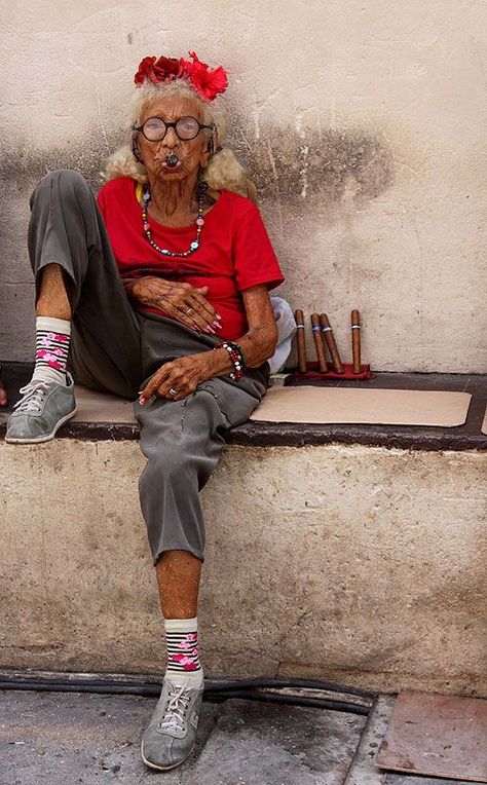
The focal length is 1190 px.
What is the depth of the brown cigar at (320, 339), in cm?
430.5
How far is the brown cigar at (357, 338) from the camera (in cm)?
427.0
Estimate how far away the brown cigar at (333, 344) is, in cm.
431.2
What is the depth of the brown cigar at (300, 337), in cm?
432.8
